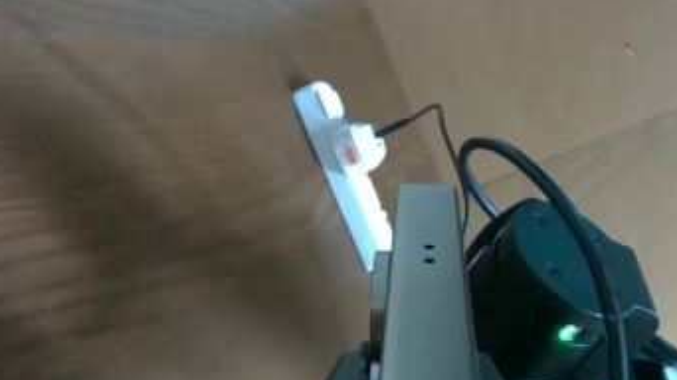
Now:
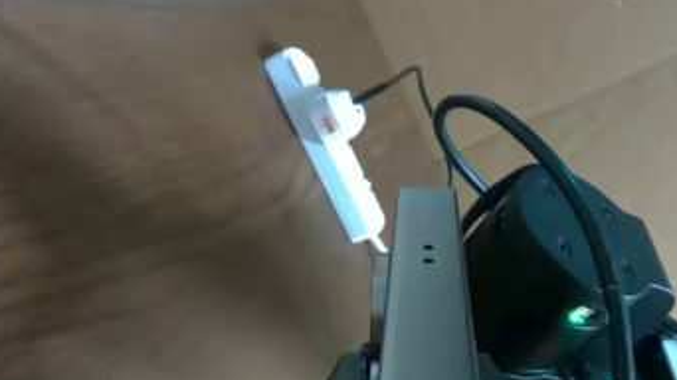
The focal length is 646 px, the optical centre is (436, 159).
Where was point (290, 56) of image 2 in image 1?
[317, 89]
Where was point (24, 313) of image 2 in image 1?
[75, 312]
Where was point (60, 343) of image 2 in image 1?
[104, 342]
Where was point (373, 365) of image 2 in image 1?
on the gripper
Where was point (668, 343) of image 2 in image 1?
[669, 370]
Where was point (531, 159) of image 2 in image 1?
[537, 194]
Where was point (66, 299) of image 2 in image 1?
[110, 303]
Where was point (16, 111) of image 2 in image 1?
[76, 128]
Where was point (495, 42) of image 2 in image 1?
[511, 85]
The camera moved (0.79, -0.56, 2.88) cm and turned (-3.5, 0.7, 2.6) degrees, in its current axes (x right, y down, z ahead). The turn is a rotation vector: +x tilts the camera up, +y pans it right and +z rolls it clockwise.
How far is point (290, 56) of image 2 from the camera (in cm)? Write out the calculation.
In image 1: (317, 89)
Lens distortion: small
With the camera's turn undone = (317, 89) rotated by (3.5, -0.7, -2.6) degrees = (304, 54)
Parallax in x = 304 − 290 = 14 px
Pixels from centre = 304 − 436 = -132 px
Depth = (focal length × move right − pixels from centre × move ahead) / parallax = (646 × 0.79 − (-132) × 2.88) / 14 = (510.34 − (-380.16)) / 14 = 890.5 / 14 = 63.6 cm
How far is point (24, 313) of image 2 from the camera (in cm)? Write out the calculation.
In image 1: (75, 312)
Lens distortion: small
With the camera's turn undone = (75, 312) rotated by (3.5, -0.7, -2.6) degrees = (76, 288)
Parallax in x = 76 − 24 = 52 px
Pixels from centre = 76 − 436 = -360 px
Depth = (focal length × move right − pixels from centre × move ahead) / parallax = (646 × 0.79 − (-360) × 2.88) / 52 = (510.34 − (-1036.8)) / 52 = 1547.14 / 52 = 29.8 cm
